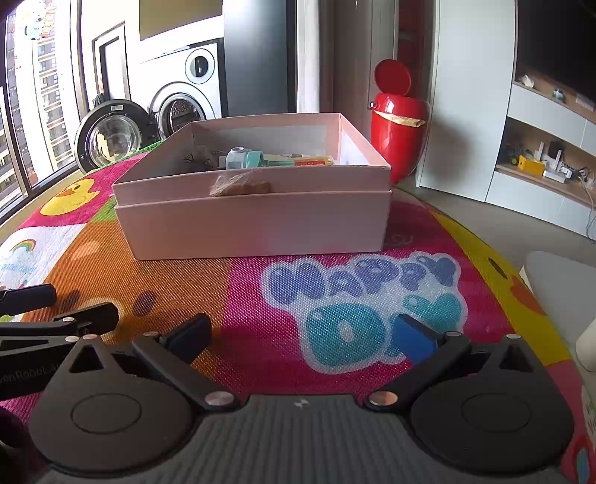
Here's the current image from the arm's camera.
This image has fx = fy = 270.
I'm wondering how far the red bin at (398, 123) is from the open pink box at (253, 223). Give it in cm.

approx. 101.5 centimeters

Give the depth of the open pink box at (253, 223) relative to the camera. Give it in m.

approx. 0.186 meters

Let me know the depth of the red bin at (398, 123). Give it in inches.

approx. 38.3 inches

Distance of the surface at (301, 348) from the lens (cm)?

approx. 14.4 centimeters

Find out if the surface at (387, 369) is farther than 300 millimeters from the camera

no

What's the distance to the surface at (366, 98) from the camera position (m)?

approx. 1.164 meters

